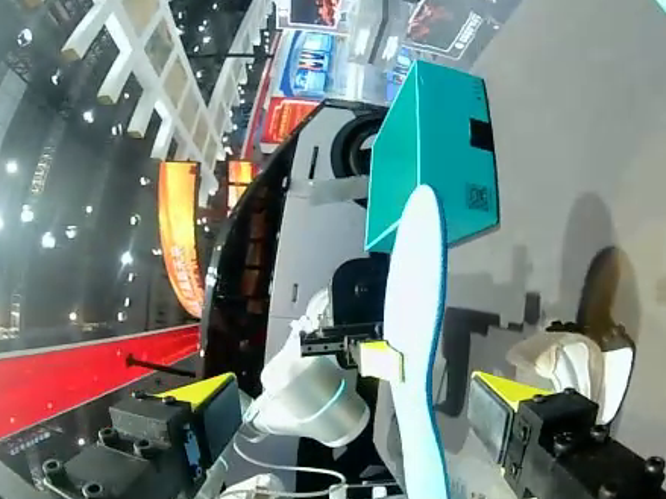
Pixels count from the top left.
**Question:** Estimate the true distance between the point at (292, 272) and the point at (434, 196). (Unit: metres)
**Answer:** Going straight from the point at (292, 272) to the point at (434, 196) covers 2.54 m.

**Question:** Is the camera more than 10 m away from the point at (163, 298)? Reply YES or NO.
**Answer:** NO.

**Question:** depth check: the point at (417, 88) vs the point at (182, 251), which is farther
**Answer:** Between the point at (417, 88) and the point at (182, 251), the more distant from the lens is the point at (182, 251).

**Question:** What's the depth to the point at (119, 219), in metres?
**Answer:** In this image, the depth of the point at (119, 219) is roughly 5.48 m.

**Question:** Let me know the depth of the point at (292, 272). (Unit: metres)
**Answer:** From the lens, the point at (292, 272) is about 2.69 m away.

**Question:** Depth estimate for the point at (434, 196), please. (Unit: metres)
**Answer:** The depth at the point at (434, 196) is 0.19 m.

